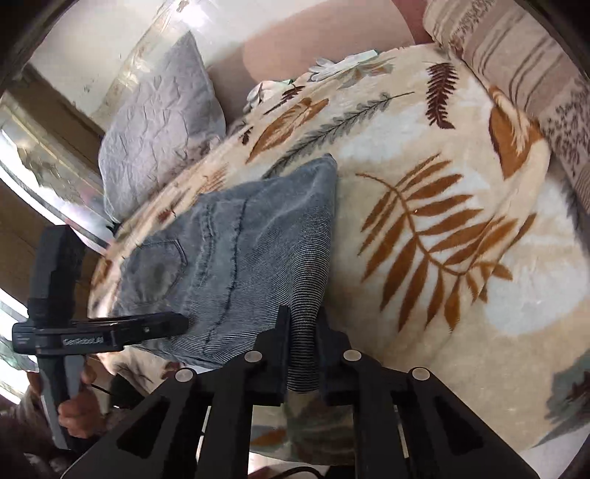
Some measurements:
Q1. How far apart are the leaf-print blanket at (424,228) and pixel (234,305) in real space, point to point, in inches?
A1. 6.5

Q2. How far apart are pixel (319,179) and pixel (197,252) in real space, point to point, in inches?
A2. 6.8

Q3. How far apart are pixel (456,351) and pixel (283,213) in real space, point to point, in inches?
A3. 6.7

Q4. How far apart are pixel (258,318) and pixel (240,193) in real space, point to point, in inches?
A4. 6.3

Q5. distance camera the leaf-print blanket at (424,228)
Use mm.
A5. 152

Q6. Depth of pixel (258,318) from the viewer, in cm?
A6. 15.9

